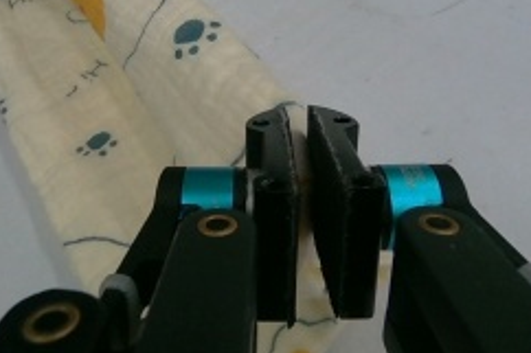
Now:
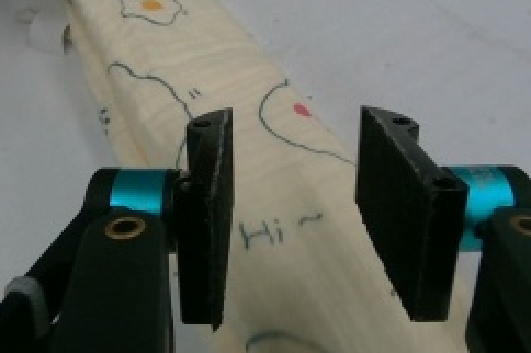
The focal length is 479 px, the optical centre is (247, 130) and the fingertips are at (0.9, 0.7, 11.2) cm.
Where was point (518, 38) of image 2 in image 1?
[393, 5]
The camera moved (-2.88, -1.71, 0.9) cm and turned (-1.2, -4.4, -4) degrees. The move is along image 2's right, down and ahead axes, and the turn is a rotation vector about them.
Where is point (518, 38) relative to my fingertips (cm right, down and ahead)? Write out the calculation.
Match in image 1: (393, 5)
Lens distortion: small
With the camera's turn undone = (393, 5) rotated by (1.2, 4.4, 4) degrees = (444, 3)
Shift in x = 444 - 518 = -74 px
Pixels from centre = 444 - 247 = 197 px
Depth = (focal length * move right - pixels from centre * move ahead) / shift = (479 * (-2.88) - 197 * 0.9) / (-74) = (-1379.52 - 177.3) / (-74) = -1556.82 / (-74) = 21.0 cm
Right of the camera ≈ 12.0 cm
Down from the camera ≈ -4.1 cm
From the fingertips = (right, down, depth) - fingertips = (12.0, -4.1, 21.0) - (0.9, 0.7, 11.2) = (11.1, -4.8, 9.8) cm
If I closed now, would that point be between the fingertips? no
